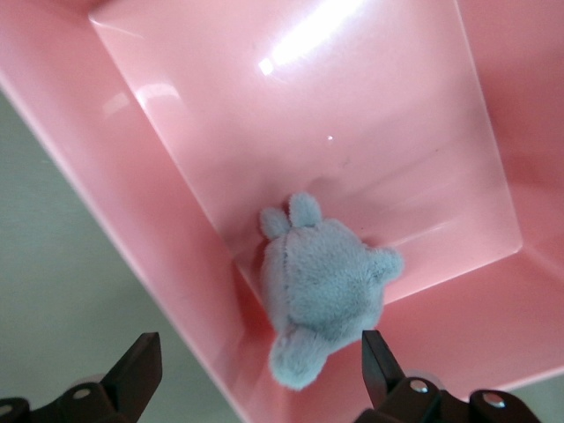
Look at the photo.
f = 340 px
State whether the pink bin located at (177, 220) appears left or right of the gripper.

left

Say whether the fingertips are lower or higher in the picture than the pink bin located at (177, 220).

lower

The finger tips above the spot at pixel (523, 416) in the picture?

yes

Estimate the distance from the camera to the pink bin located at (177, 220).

0.231 metres

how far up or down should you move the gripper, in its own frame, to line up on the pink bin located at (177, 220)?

0.046 metres up

